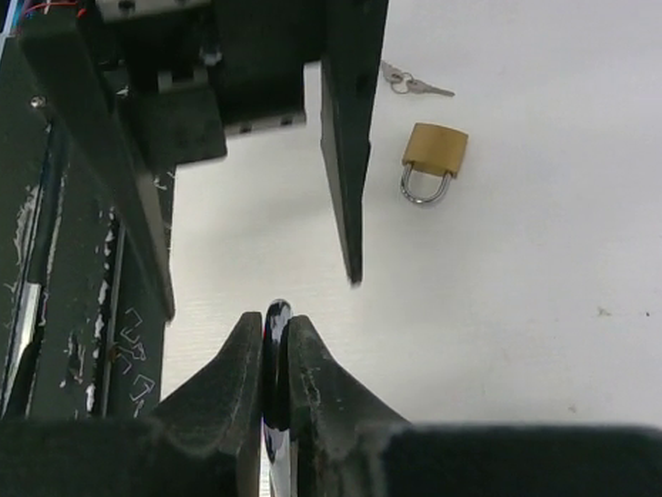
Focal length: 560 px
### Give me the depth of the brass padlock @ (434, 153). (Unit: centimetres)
37.1

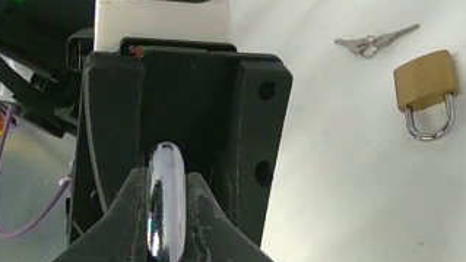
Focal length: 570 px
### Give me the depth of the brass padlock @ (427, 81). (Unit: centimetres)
35.8

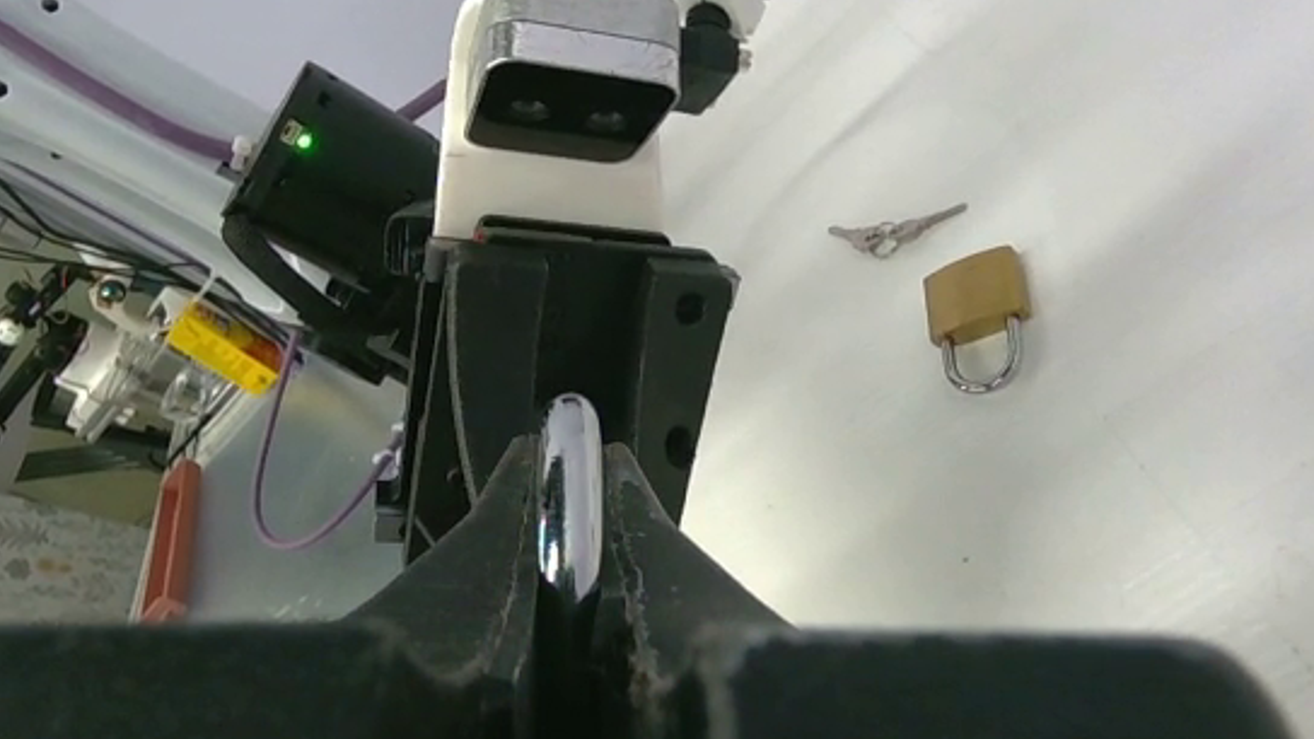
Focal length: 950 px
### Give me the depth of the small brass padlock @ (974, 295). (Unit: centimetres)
36.6

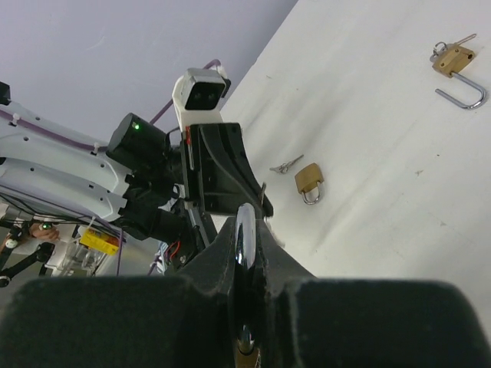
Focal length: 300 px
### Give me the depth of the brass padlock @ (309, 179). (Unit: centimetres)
40.7

